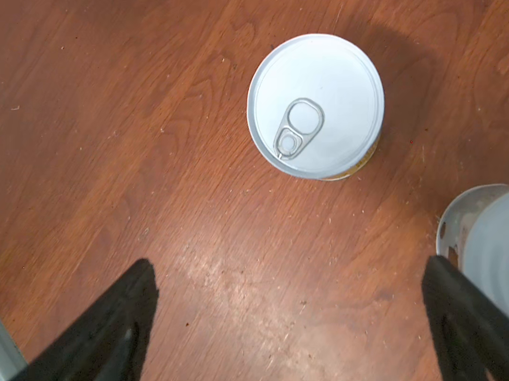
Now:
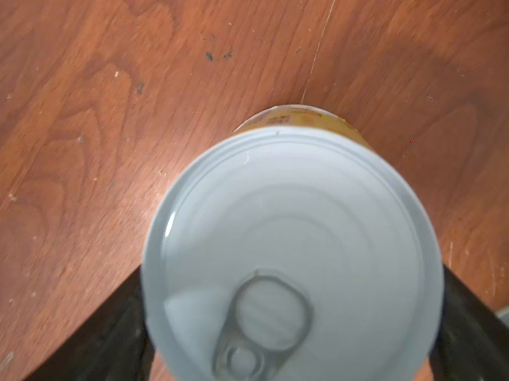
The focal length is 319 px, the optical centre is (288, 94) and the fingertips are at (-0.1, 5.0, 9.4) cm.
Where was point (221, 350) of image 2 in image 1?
[279, 136]
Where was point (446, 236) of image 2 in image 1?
[418, 141]
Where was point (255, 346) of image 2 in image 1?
[295, 134]
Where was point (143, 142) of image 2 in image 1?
[234, 95]
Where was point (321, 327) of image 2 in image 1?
[328, 124]
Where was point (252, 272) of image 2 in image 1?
[296, 99]
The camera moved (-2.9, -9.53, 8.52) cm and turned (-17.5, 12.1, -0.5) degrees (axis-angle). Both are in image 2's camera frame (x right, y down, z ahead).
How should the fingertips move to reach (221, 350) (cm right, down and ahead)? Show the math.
In image 1: (279, 136)
Lens distortion: small
Corrected for the turn = (279, 136) rotated by (17.5, -12.1, 0.5) degrees = (209, 37)
Disparity in y = 37 - 350 = -313 px
Pixels from centre = 37 - 94 = -57 px
Depth = (focal length · move down - pixels from centre · move ahead) / disparity = (319 · (-9.53) - (-57) · 8.52) / (-313) = (-3040.07 - (-485.64)) / (-313) = -2554.43 / (-313) = 8.2 cm
Right of the camera ≈ -1.7 cm
Down from the camera ≈ 6.2 cm
From the fingertips = (right, down, depth) - fingertips = (-1.7, 6.2, 8.2) - (-0.1, 5.0, 9.4) = (-1.6, 1.2, -1.2) cm
Between the fingers? yes
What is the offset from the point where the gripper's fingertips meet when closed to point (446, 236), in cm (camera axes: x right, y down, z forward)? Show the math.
In image 1: (418, 141)
Lens distortion: small
Corrected for the turn = (418, 141) rotated by (17.5, -12.1, 0.5) degrees = (344, 43)
Disparity in y = 43 - 236 = -193 px
Pixels from centre = 43 - 94 = -51 px
Depth = (focal length · move down - pixels from centre · move ahead) / disparity = (319 · (-9.53) - (-51) · 8.52) / (-193) = (-3040.07 - (-434.52)) / (-193) = -2605.55 / (-193) = 13.5 cm
Right of the camera ≈ 6.7 cm
Down from the camera ≈ 5.7 cm
From the fingertips = (right, down, depth) - fingertips = (6.7, 5.7, 13.5) - (-0.1, 5.0, 9.4) = (6.8, 0.7, 4.1) cm
Between the fingers? no
